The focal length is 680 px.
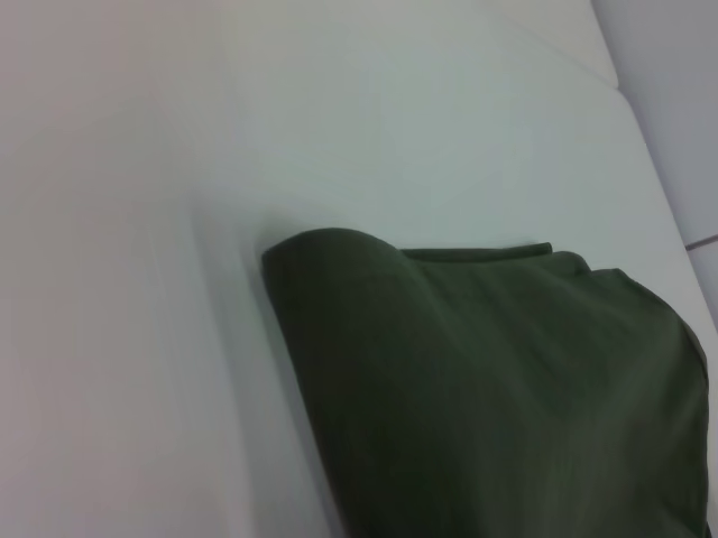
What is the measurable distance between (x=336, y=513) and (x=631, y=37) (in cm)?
71.2

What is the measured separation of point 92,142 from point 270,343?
83 mm

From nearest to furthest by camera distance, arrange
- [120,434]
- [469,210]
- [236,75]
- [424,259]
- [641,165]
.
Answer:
[120,434] < [236,75] < [424,259] < [469,210] < [641,165]

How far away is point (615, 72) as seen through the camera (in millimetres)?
772

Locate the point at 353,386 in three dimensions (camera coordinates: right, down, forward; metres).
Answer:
(0.001, 0.038, 0.230)

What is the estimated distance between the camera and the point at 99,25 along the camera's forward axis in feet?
0.72

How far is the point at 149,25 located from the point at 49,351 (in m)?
0.12

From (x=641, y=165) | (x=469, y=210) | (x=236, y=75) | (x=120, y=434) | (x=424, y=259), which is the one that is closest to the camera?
(x=120, y=434)

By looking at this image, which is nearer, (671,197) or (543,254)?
(543,254)

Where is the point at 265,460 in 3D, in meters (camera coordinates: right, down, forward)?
(-0.026, 0.057, 0.209)

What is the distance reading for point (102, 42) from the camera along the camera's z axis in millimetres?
219

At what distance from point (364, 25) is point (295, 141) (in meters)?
0.11

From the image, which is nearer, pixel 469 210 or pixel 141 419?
pixel 141 419

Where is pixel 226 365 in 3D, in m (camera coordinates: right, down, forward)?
(-0.038, 0.029, 0.210)

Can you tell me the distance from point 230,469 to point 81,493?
4.5 cm

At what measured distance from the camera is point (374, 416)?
229mm

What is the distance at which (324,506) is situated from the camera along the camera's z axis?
0.22 m

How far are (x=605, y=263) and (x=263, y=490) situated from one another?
382mm

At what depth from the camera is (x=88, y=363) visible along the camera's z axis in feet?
0.58

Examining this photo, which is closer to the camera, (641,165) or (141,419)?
(141,419)

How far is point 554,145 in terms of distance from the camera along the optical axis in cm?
51.9

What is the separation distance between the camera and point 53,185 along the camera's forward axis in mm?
187

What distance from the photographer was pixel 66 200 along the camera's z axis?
7.45 inches
